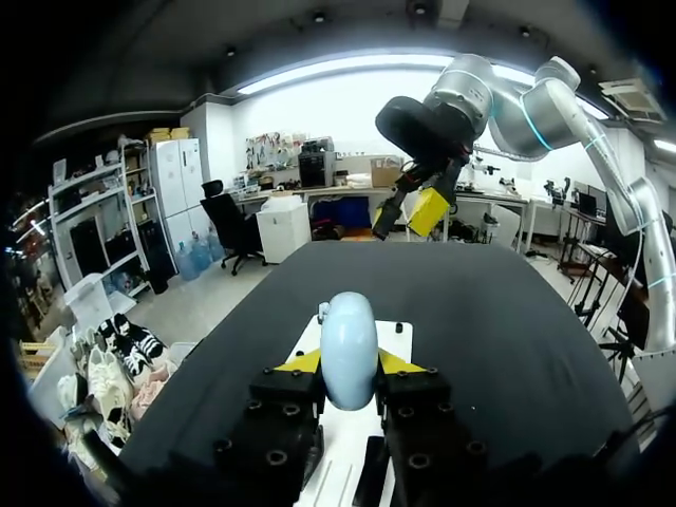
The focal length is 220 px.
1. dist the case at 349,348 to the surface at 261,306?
Roughly 37.6 cm.
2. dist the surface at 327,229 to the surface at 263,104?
Roughly 246.2 cm.
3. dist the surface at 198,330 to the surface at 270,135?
Roughly 293.5 cm.
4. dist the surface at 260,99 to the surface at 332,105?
Roughly 132.6 cm.
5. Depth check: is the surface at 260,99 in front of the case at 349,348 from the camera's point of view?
No.
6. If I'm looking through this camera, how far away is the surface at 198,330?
Roughly 144.3 cm.
